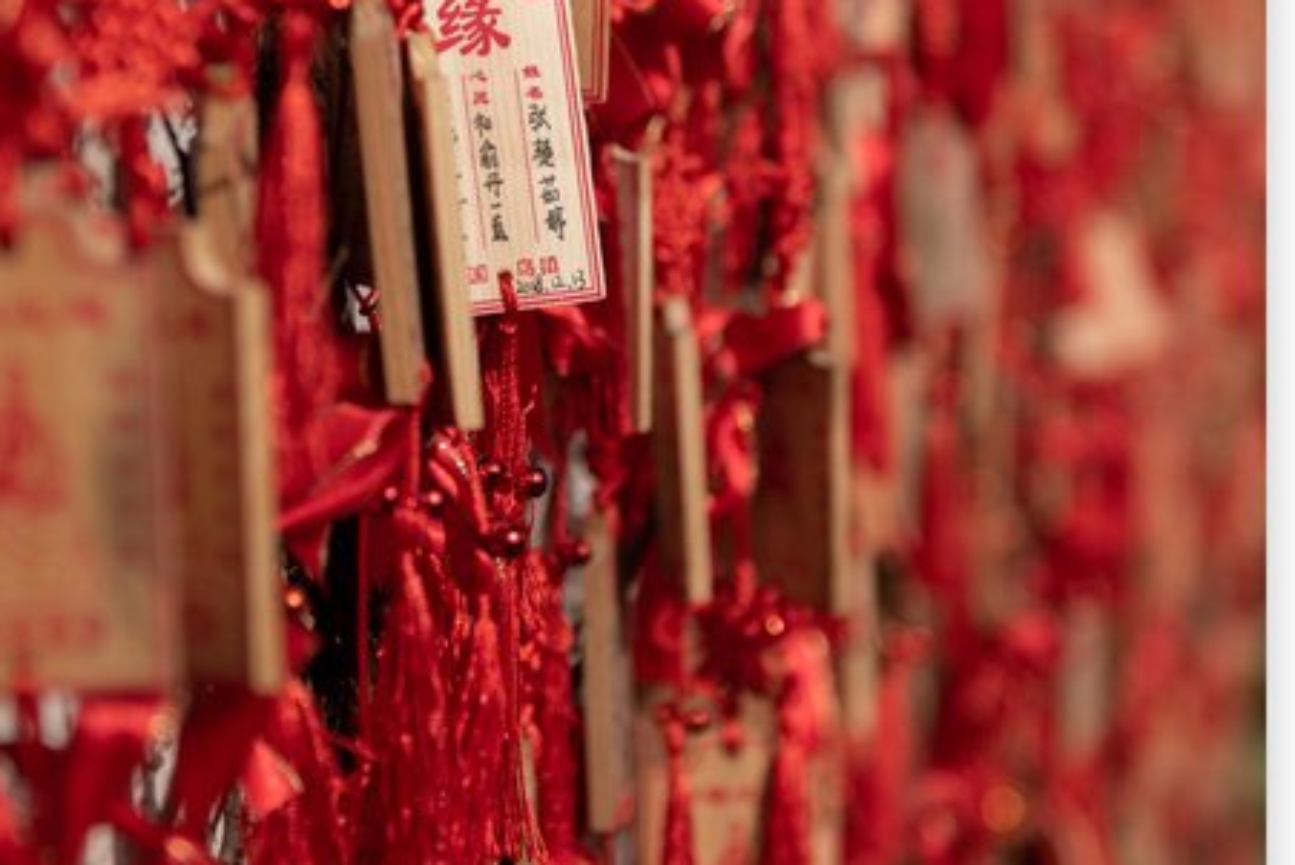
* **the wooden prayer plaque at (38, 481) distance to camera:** 108.3 cm
